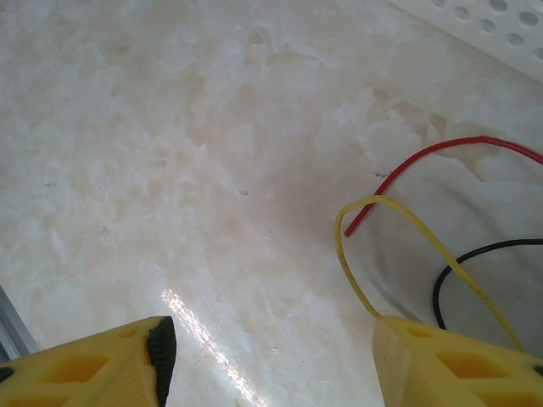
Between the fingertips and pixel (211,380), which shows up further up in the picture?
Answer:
In the picture, the fingertips appear further up.
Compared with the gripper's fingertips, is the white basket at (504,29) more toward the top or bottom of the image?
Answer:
The white basket at (504,29) is nearer the top of the image than the gripper's fingertips.
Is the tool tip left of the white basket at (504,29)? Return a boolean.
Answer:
true
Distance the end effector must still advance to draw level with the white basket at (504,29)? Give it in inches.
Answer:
About 4.5 inches along the axis.
